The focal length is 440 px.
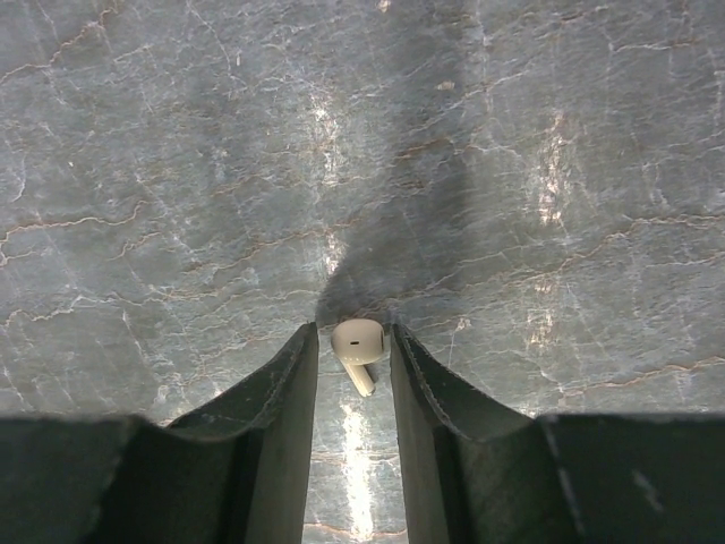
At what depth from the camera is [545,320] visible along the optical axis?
0.140 meters

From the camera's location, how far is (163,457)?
39mm

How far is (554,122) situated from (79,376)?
20.6 cm

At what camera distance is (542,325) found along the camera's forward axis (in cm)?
14.1

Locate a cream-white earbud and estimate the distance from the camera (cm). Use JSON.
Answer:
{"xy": [358, 343], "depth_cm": 14.3}

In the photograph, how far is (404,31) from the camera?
0.117 metres

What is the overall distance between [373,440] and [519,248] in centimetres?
9.3

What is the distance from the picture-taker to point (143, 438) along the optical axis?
3.5 centimetres

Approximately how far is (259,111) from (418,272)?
6.9cm

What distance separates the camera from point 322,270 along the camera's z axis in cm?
14.8

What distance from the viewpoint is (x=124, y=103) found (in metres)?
0.139

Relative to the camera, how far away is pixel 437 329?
0.488 feet

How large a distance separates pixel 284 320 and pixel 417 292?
49 millimetres

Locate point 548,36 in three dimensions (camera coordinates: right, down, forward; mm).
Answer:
(48, -60, 112)

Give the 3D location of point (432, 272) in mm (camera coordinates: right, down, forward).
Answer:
(23, 0, 141)

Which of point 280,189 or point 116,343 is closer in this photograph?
point 280,189

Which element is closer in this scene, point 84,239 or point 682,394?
point 682,394

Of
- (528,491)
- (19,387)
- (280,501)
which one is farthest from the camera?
(19,387)
